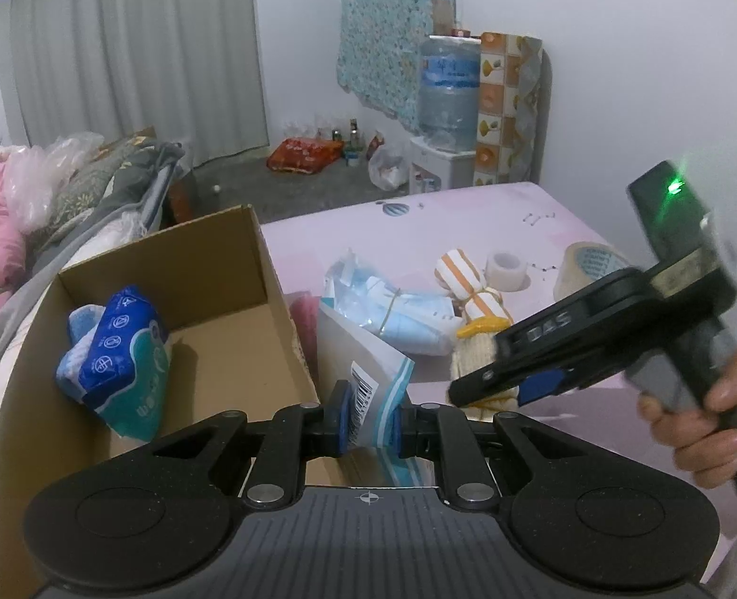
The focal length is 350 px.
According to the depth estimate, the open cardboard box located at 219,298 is 33.5 centimetres from the camera.
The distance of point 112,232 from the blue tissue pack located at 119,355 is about 34.2 centimetres.
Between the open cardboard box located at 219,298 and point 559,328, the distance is 30.3 centimetres.
